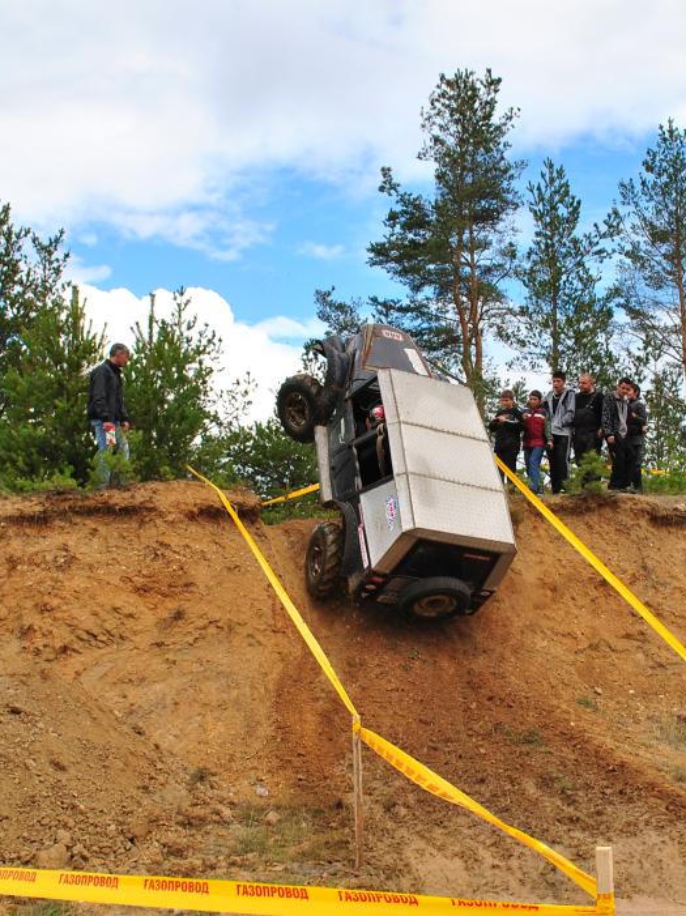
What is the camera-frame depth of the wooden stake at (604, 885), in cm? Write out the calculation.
Edge pixels: (604, 845), (605, 915)
Actual size across the line of sight ≈ 33.2 cm
Size in the image = √((605 − 604)² + (915 − 845)²) = 70 px
Focal length ≈ 1080 px
Distance = focal length × actual size ÷ size in the image = 1080 × 33.2 ÷ 70 = 512.2 cm
